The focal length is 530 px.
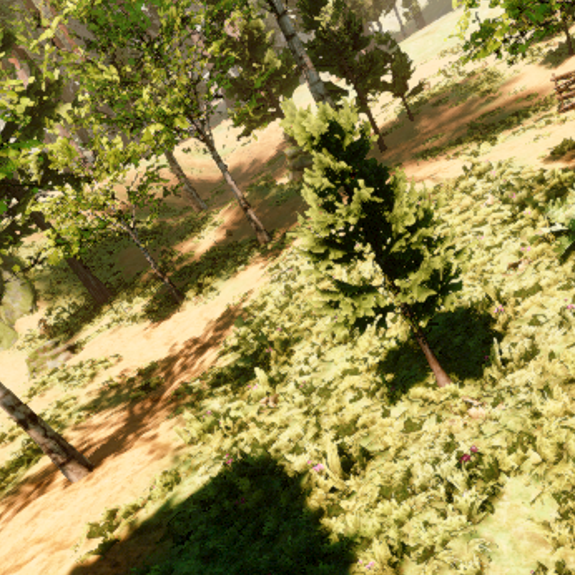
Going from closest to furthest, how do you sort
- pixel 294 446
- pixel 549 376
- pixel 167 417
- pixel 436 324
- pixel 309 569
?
pixel 309 569 < pixel 549 376 < pixel 294 446 < pixel 436 324 < pixel 167 417

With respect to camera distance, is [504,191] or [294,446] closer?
[294,446]

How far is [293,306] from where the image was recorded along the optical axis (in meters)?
12.3

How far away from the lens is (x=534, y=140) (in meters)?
13.5

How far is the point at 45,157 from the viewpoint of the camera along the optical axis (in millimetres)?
17728

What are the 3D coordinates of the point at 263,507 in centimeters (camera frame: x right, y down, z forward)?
(-26, 251, 586)

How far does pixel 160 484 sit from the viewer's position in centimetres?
703

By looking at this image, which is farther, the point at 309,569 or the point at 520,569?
the point at 309,569

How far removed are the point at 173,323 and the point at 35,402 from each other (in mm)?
4037

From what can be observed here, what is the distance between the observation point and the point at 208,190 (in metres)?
35.6

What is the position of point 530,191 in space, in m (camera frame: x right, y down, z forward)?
(4.82, -1.86, 10.23)

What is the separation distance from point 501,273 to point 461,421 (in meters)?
3.21

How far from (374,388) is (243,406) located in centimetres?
262

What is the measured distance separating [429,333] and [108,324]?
1372 cm

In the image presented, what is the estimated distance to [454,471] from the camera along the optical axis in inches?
188

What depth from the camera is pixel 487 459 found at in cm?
468

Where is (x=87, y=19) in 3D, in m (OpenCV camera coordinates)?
(-5.12, -6.95, 16.28)

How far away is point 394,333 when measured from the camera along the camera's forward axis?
332 inches

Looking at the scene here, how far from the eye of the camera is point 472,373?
639cm

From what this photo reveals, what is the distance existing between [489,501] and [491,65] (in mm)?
25618

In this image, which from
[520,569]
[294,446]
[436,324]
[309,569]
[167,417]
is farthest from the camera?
[167,417]

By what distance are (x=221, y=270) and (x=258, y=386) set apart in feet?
31.4

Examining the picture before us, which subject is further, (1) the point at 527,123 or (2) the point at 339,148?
(1) the point at 527,123
